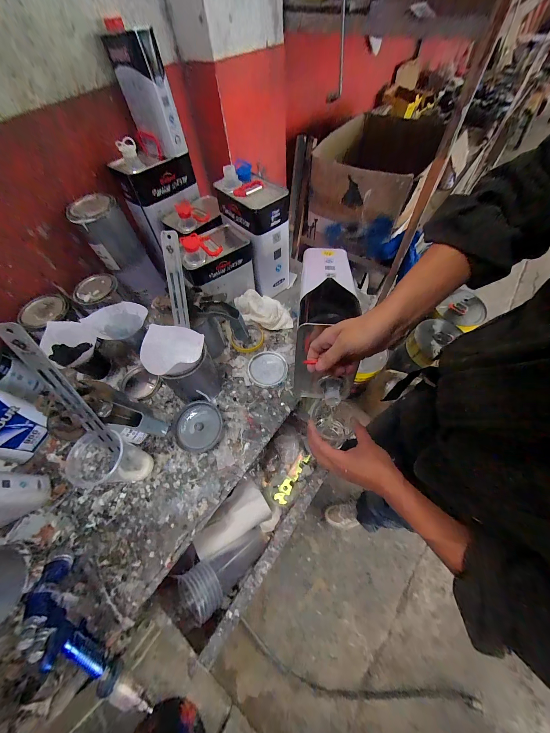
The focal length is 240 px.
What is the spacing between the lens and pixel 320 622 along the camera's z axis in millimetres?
974

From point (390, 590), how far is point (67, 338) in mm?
1460

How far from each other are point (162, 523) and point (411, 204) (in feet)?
3.535

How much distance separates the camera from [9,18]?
1.255 ft

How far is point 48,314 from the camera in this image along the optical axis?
561 mm

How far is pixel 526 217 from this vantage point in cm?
25.8

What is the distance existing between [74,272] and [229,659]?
1.471 meters

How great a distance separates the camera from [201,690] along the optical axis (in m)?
0.867

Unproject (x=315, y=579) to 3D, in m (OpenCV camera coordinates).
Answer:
(0.173, 0.903, 1.030)

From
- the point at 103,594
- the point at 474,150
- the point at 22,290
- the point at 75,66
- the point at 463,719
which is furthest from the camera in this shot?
the point at 474,150

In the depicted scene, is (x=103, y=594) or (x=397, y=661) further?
(x=397, y=661)

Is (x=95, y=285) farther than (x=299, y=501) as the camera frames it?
Yes

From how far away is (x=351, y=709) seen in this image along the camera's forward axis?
0.879 metres

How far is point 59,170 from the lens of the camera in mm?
518

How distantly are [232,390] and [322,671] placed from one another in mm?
1182

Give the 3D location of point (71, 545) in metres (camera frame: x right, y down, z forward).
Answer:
(-0.350, 0.308, 0.419)

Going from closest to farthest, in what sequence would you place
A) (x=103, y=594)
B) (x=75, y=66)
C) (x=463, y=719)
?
(x=103, y=594)
(x=75, y=66)
(x=463, y=719)

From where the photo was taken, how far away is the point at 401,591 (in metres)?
1.014

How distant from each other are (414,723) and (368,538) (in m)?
0.547

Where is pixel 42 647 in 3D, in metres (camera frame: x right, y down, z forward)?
(-0.285, 0.345, 0.298)

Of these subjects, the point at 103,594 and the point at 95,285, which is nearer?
the point at 103,594

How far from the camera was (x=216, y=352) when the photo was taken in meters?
0.623

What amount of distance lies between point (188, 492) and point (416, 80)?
219.4cm
